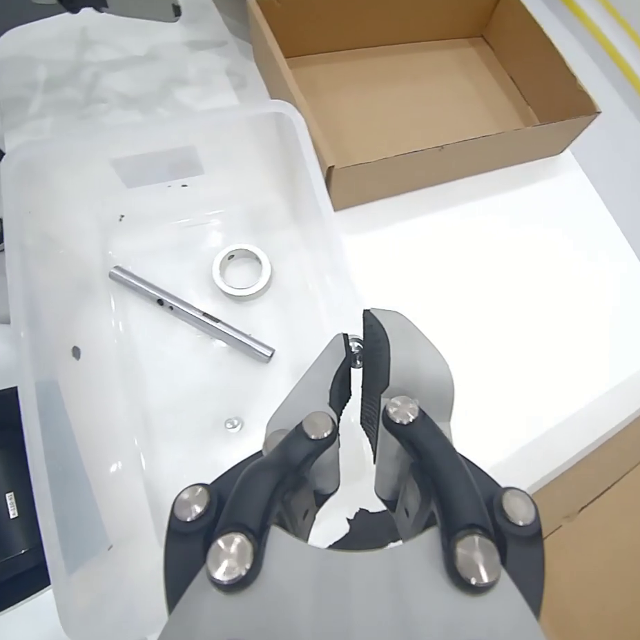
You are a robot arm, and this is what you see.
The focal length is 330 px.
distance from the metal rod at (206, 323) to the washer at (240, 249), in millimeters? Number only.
72

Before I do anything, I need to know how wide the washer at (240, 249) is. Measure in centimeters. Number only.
5.0

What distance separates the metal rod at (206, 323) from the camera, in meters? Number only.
0.285

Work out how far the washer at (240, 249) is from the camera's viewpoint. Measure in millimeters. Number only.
300

